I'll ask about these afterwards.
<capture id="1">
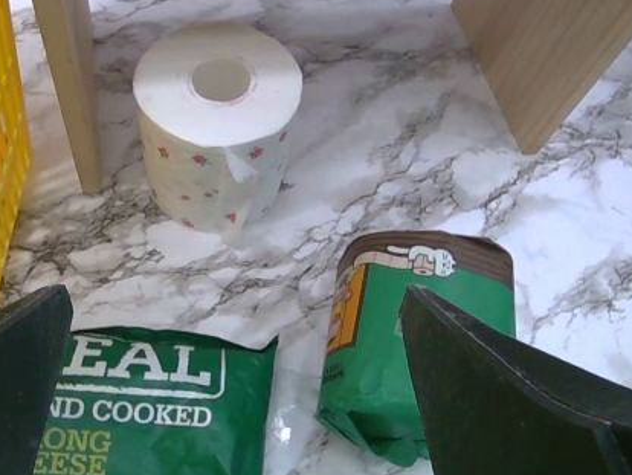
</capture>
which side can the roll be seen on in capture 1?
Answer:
left
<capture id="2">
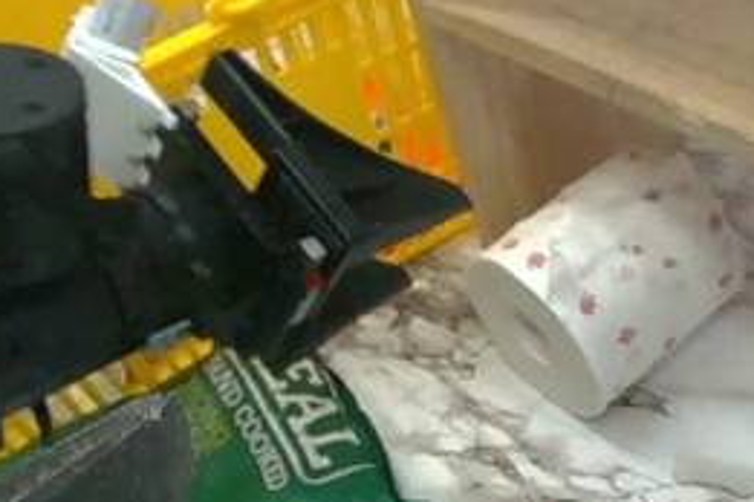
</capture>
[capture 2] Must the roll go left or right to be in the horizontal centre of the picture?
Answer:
left
